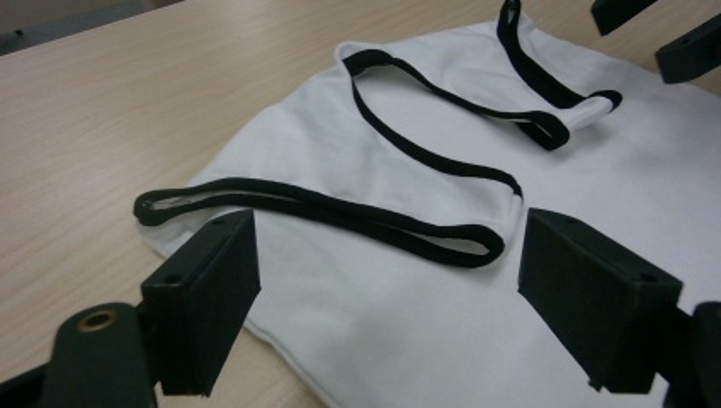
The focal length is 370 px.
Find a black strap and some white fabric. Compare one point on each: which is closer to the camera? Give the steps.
Black strap: pixel (381, 225), depth ≈ 18.2 cm
White fabric: pixel (402, 332), depth ≈ 14.8 cm
Depths: 14.8 < 18.2
Answer: white fabric
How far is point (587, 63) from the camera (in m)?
0.288
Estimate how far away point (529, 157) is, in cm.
21.7
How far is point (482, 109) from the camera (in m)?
0.243
